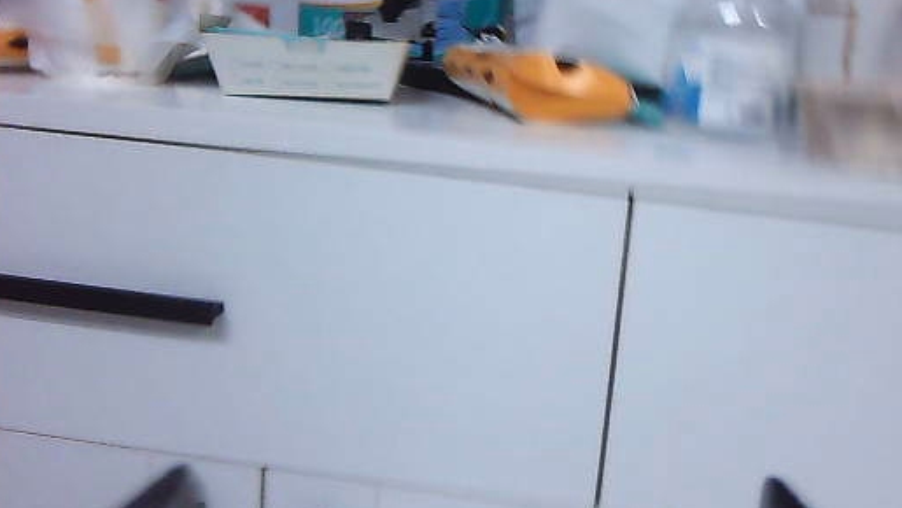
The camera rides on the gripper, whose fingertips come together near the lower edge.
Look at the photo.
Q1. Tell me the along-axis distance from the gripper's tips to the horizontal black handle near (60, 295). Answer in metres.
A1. 0.284

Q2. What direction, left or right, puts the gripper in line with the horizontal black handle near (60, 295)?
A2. left

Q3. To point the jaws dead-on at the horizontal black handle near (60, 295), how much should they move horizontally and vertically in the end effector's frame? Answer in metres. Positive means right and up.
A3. -0.275, -0.211

